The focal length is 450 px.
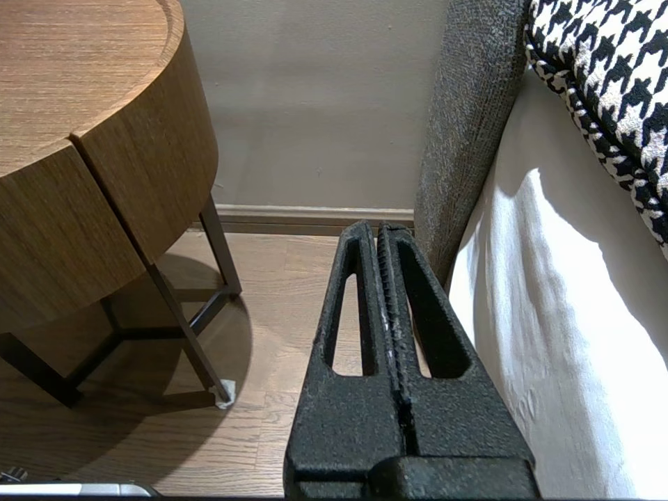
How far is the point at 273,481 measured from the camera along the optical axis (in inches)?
25.39

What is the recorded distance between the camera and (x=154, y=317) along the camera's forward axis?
83.9cm

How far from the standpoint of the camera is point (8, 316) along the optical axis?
1.158 ft

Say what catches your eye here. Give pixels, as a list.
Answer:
- bed (560, 314)

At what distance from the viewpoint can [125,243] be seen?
1.263 ft

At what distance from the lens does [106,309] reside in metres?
0.833

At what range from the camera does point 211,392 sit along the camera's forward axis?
0.727 meters

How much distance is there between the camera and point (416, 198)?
0.741m
